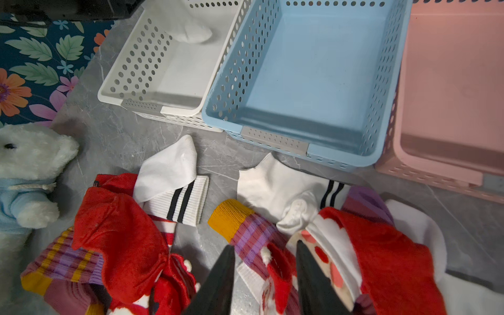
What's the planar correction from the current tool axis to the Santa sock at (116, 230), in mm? 196 mm to the left / 105 mm down.
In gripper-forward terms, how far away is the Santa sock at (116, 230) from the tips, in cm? 10.5 cm.
